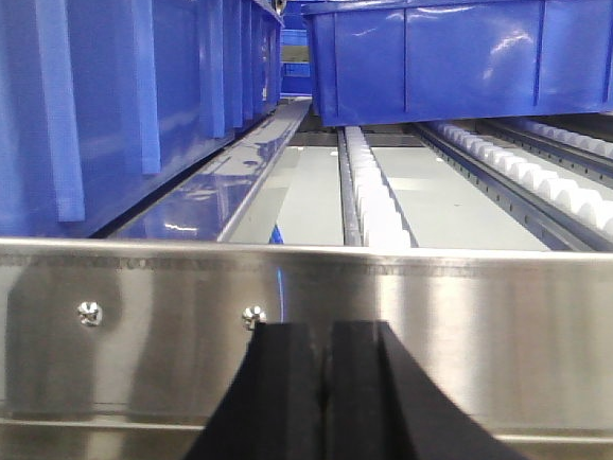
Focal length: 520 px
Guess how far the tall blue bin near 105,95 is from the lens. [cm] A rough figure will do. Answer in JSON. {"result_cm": 26}
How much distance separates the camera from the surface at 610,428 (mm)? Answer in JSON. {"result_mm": 193}
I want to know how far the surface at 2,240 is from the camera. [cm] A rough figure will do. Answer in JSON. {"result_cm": 18}
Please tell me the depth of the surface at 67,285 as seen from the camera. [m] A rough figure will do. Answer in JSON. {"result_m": 0.19}
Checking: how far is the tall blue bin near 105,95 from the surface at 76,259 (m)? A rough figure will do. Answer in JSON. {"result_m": 0.11}
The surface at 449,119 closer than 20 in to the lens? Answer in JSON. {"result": false}
